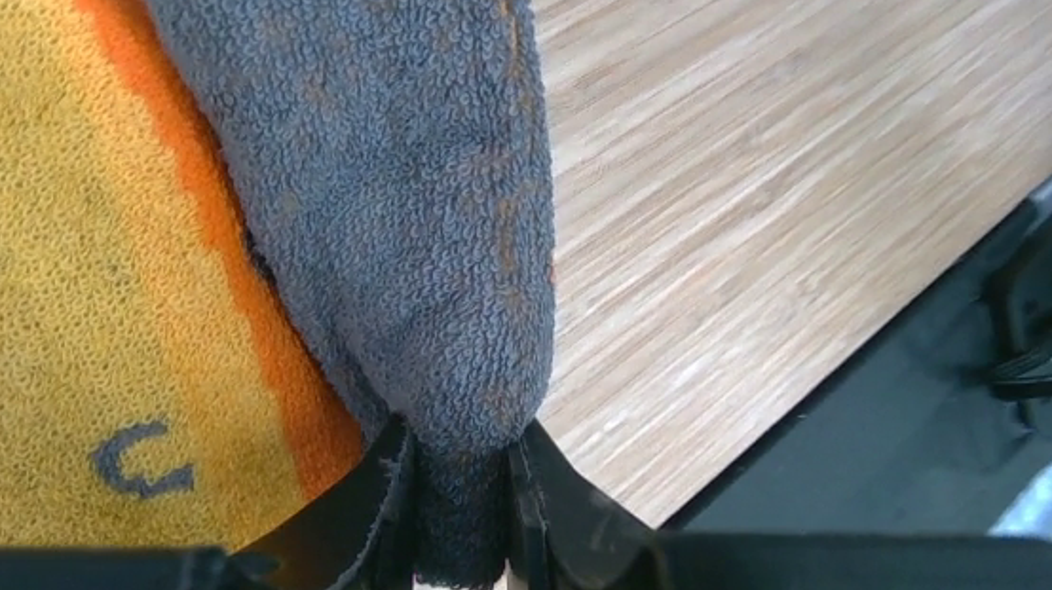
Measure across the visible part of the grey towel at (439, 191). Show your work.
Real size ≈ 5.5 cm
Edge pixels: (269, 269), (548, 143)
Size in the image = √((548 - 269)² + (269 - 143)²) = 306 px
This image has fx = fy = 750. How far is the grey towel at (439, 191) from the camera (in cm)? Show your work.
Depth = focal length × real size / size in the image = 750 × 5.5 / 306 = 13.5 cm
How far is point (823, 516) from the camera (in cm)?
23.5
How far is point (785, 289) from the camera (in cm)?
21.5
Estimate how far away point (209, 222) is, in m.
0.138
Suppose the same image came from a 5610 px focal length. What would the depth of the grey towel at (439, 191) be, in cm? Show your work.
Depth = focal length × real size / size in the image = 5610 × 5.5 / 306 = 100.8 cm
